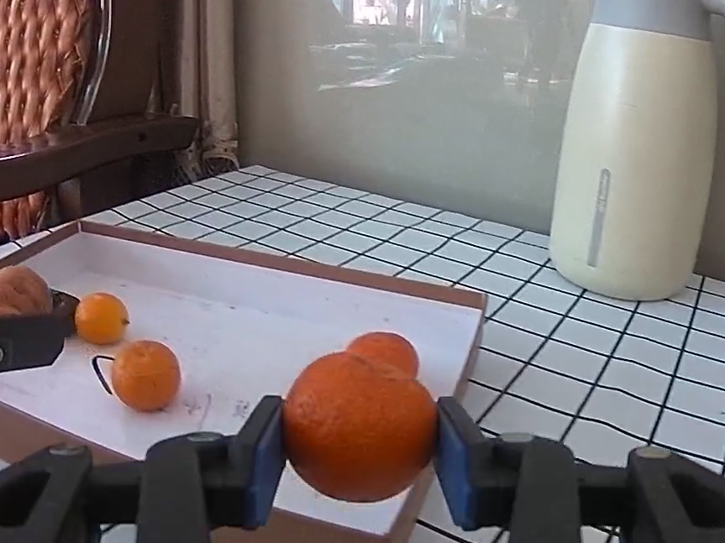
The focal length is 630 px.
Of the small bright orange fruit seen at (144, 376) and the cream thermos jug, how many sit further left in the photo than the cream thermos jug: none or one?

One.

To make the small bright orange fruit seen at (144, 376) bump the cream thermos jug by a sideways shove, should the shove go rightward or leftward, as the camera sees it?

Rightward.

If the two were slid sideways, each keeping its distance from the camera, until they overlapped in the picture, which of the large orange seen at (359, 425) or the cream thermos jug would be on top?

The large orange.

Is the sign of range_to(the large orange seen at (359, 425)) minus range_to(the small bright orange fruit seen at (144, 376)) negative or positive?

Negative.

